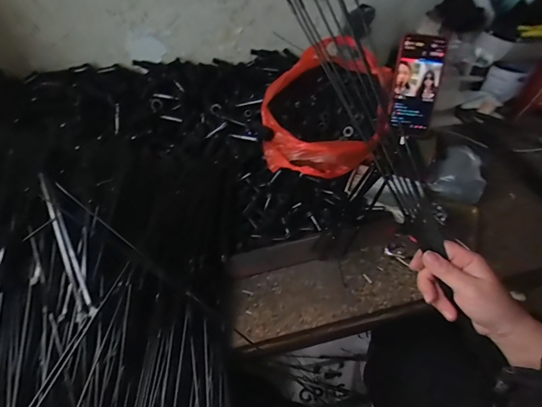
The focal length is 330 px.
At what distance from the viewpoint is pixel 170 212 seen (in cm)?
49.0

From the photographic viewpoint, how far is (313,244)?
0.54 metres

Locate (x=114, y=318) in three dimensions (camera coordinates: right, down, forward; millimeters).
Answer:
(-189, 138, 400)

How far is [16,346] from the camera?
36.1 cm

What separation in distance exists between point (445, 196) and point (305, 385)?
2.620ft

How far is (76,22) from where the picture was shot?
0.70 m

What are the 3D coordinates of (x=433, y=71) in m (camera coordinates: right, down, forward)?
(0.273, -0.222, 0.559)

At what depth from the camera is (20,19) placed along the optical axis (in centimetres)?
67.1

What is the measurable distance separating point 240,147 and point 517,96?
744 mm

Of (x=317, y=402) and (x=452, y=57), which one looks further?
(x=317, y=402)

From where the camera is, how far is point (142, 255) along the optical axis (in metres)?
0.43

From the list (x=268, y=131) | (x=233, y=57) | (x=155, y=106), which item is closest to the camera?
(x=268, y=131)

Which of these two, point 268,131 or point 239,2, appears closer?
point 268,131

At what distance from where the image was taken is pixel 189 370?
0.42 meters

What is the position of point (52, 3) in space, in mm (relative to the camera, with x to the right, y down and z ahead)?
(-436, -399, 663)

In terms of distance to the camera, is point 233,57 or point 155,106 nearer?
point 155,106

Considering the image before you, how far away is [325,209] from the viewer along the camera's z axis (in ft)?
1.91

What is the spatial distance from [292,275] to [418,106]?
0.36m

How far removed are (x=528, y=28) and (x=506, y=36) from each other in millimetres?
72

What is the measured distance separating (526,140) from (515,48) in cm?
22.4

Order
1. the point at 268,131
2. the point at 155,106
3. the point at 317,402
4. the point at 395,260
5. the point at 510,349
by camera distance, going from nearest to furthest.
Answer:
the point at 510,349 → the point at 395,260 → the point at 268,131 → the point at 155,106 → the point at 317,402

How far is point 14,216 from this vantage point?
43.1 centimetres

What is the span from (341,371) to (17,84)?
1.20 metres
